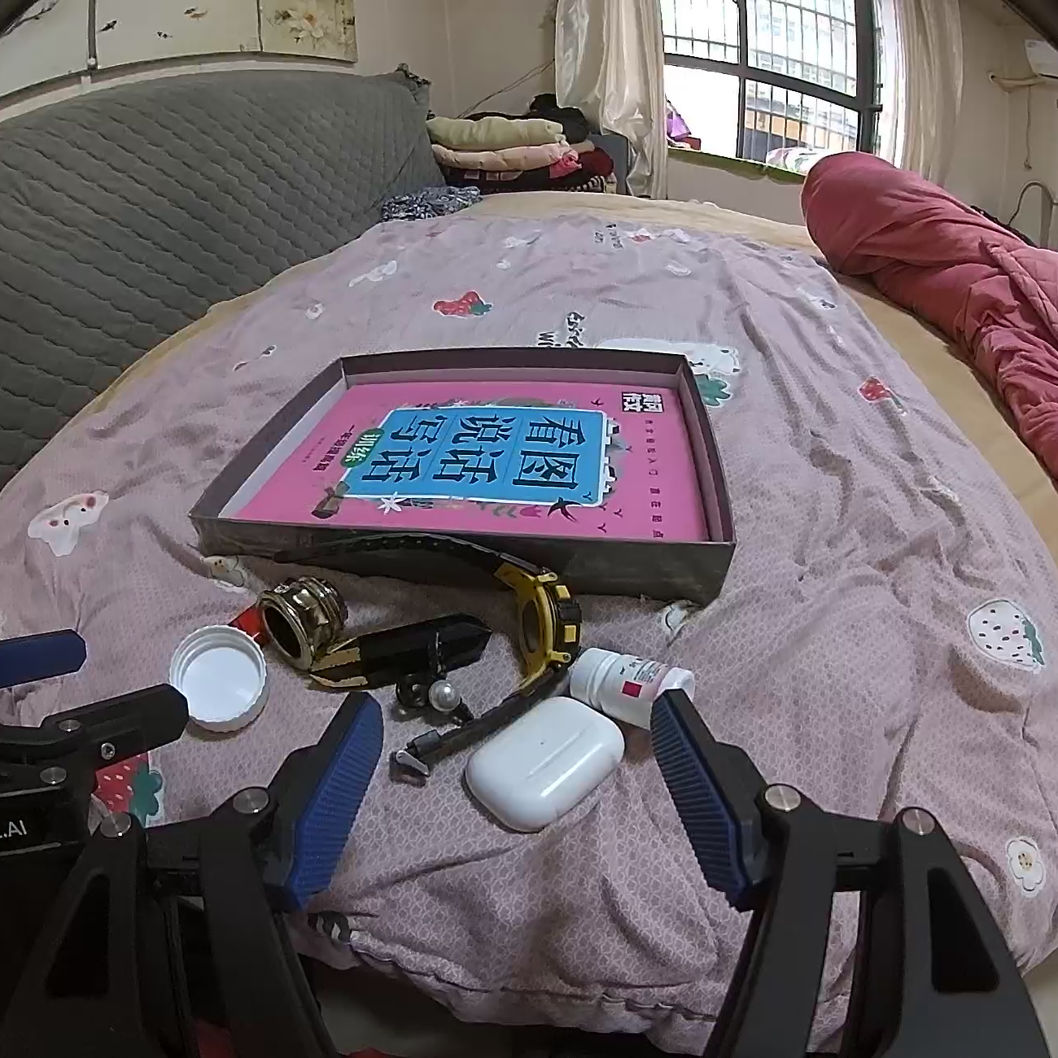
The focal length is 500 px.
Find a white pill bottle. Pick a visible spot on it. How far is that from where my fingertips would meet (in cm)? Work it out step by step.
Where the fingertips would meet: at (524, 707), depth ~ 12.9 cm
White pill bottle: at (630, 679), depth ~ 18.3 cm
Forward = object depth - fingertip depth = 18.3 - 12.9 = 5.4 cm
Right of the fingertips ~ 4.0 cm
Down from the fingertips ~ 0.5 cm
Total distance = sqrt(forward**2 + right**2 + down**2) = sqrt(5.4**2 + 4.0**2 + 0.5**2) = 6.7 cm
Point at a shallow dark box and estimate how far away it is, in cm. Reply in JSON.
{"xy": [461, 554], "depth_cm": 23.0}
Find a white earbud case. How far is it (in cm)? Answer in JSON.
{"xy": [542, 761], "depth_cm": 17.0}
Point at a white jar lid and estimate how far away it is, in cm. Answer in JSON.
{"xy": [218, 677], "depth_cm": 20.4}
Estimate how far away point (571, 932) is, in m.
0.141
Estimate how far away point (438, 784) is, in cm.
18.0
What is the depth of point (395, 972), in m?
0.150
